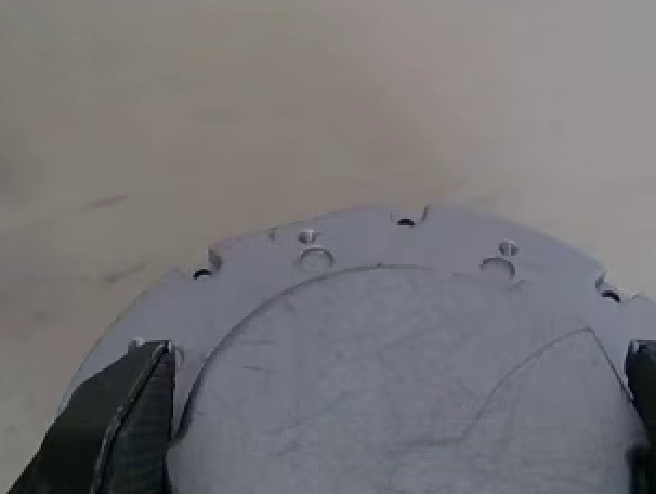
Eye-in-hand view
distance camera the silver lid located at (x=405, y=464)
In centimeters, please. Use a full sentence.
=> Measured from the camera, the silver lid located at (x=405, y=464) is 9.3 cm away.
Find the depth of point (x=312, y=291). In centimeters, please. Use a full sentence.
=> From the lens, point (x=312, y=291) is about 11.0 cm away.
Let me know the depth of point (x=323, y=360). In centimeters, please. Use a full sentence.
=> Looking through the camera, point (x=323, y=360) is about 10.2 cm away.
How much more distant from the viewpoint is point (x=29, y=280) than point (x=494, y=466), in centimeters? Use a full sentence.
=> The depth of point (x=29, y=280) exceeds that of point (x=494, y=466) by 7.5 cm.
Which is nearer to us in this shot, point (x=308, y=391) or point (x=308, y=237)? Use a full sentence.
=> Between point (x=308, y=391) and point (x=308, y=237), the lens is nearest to point (x=308, y=391).
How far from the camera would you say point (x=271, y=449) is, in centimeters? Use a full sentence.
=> The distance between the lens and point (x=271, y=449) is 9.4 cm.
